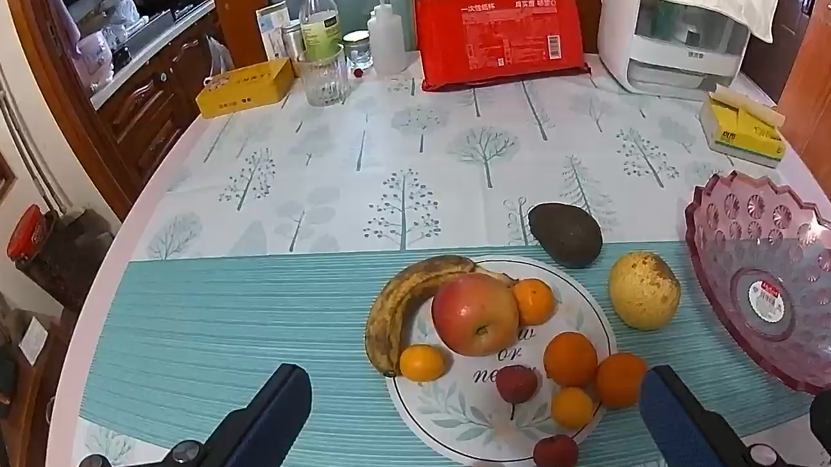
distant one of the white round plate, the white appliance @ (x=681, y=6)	white appliance
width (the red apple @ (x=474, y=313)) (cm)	6.6
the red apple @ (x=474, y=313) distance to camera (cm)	30.0
